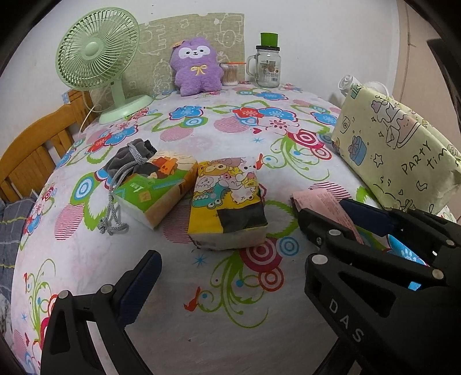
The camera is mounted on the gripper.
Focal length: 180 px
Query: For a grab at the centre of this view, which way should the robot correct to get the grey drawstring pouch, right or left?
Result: left
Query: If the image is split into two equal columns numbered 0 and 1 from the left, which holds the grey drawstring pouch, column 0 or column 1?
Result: column 0
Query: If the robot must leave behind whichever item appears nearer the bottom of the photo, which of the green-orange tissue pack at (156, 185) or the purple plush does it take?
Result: the purple plush
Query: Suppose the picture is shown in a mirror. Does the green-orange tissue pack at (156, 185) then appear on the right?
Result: yes
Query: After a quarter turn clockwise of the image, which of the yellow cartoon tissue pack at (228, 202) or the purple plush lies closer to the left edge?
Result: the yellow cartoon tissue pack
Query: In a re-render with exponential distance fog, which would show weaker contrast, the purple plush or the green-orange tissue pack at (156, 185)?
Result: the purple plush
